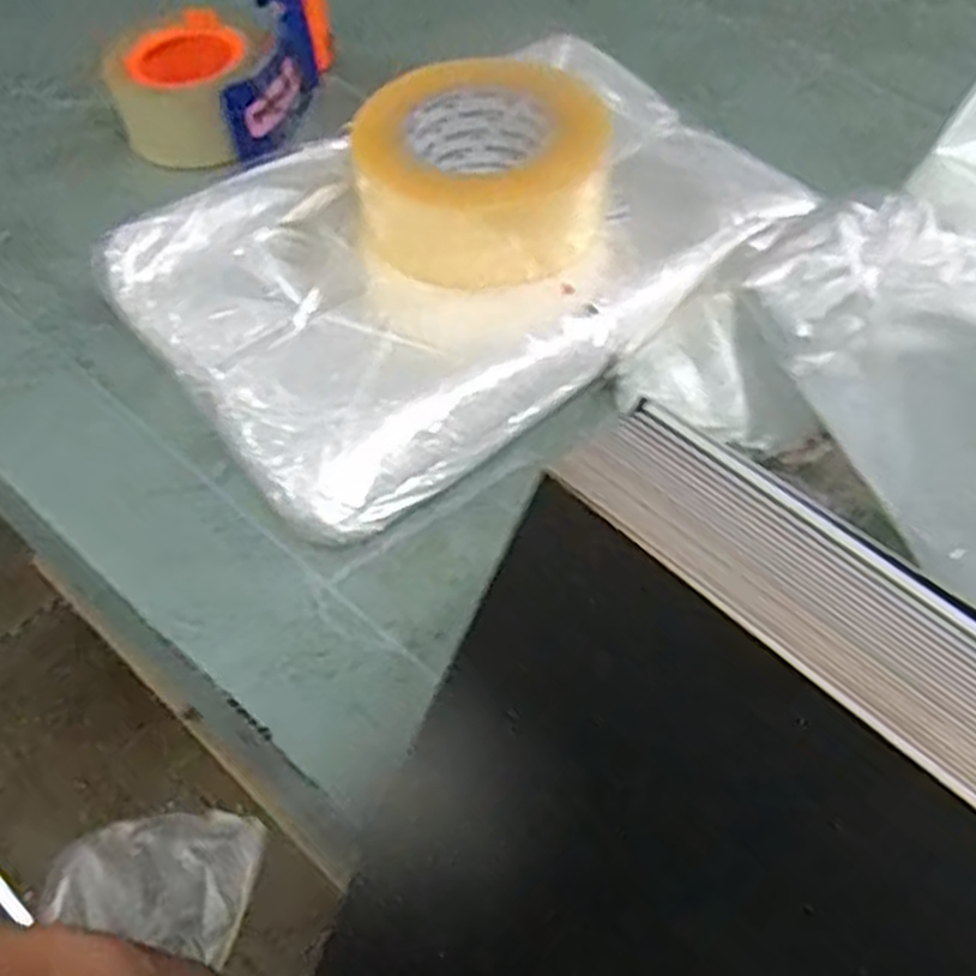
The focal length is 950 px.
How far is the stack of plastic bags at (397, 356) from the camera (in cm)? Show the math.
Endpoints: (240, 466), (799, 183)
Physical span ≈ 33.9 cm
Span in the image = √((799 − 240)² + (466 − 183)²) = 627 px
Distance from the camera = focal length × physical span ÷ span in the image = 950 × 33.9 ÷ 627 = 51.4 cm
